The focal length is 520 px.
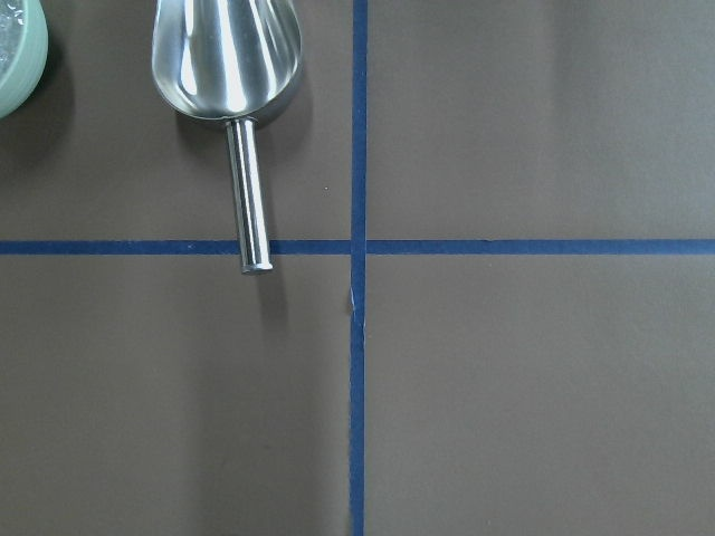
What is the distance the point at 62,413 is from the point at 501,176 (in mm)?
350

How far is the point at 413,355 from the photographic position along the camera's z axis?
0.35m

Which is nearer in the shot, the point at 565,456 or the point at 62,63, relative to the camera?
the point at 565,456

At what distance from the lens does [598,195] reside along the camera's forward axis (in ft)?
1.15

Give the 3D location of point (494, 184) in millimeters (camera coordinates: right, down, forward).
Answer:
(93, -56, 355)

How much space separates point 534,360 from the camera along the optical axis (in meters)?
0.35

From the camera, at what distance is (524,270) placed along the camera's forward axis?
1.156 feet

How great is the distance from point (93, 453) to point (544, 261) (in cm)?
34.2

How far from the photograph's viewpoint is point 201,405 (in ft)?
1.18

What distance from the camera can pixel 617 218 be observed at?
350 millimetres

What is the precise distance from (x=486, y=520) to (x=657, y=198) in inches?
9.75

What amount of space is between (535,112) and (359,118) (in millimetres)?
121

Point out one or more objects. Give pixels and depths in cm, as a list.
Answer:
- scoop (230, 56): 33.8 cm

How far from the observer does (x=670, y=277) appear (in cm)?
34.8

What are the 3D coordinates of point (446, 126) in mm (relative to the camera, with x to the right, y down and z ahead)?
(60, -97, 357)

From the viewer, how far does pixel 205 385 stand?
1.184 feet

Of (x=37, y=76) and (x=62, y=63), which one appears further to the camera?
(x=62, y=63)
